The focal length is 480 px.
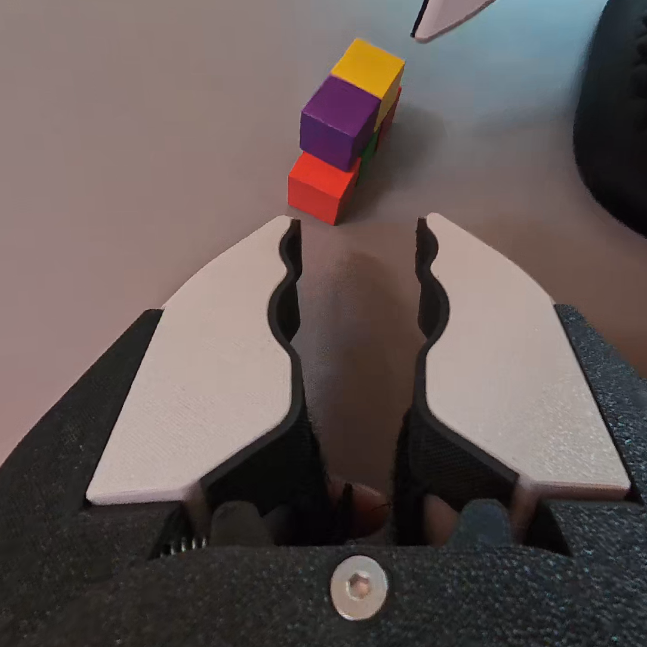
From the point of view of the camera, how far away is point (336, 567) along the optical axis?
0.184 ft

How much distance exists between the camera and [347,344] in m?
0.170

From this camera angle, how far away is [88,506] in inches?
2.70

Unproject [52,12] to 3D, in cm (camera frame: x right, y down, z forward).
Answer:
(-11.7, -13.6, 20.0)

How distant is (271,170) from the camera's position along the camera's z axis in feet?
0.614

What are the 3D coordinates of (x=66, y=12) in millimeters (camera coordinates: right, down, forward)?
(-111, -137, 201)

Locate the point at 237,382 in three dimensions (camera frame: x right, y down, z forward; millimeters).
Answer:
(-13, 9, 82)

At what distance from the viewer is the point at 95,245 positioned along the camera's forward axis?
0.568 feet

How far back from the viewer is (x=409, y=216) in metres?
0.186

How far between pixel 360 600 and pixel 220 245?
139mm

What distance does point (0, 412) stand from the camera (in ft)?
0.515

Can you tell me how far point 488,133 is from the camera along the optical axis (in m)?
0.200

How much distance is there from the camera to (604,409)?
7.2 centimetres

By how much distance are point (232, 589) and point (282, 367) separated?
0.035m
